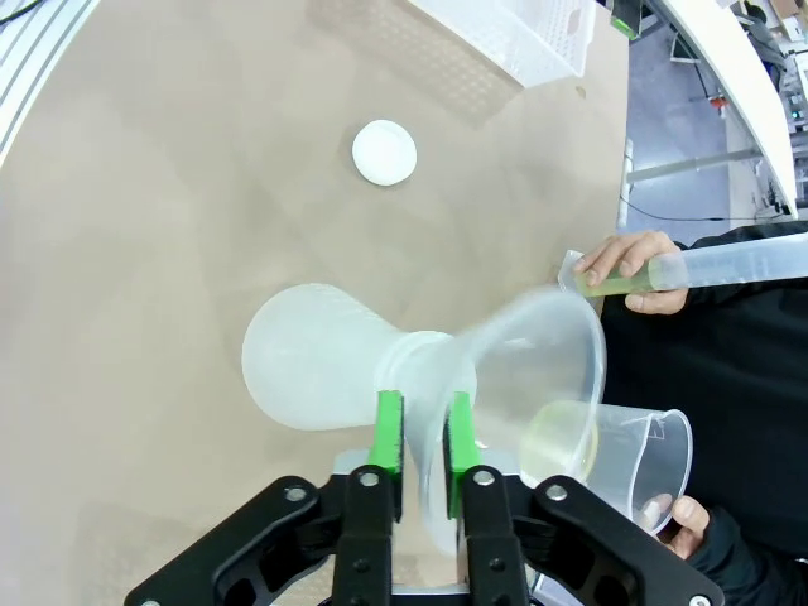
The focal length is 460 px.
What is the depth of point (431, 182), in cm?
38.8
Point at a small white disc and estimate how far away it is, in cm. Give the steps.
Position in the image: (385, 152)
Edges: (360, 130), (408, 177)
Size in the image = sqrt((408 - 360)^2 + (177 - 130)^2) = 67 px
Actual size: about 5.6 cm
Distance = focal length * actual size / size in the image = 460 * 5.6 / 67 = 38.4 cm
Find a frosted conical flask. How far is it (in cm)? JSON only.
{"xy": [309, 371], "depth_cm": 33.0}
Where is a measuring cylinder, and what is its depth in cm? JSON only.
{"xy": [707, 268], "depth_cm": 31.7}
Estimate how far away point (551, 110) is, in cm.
47.1
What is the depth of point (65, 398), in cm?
24.1
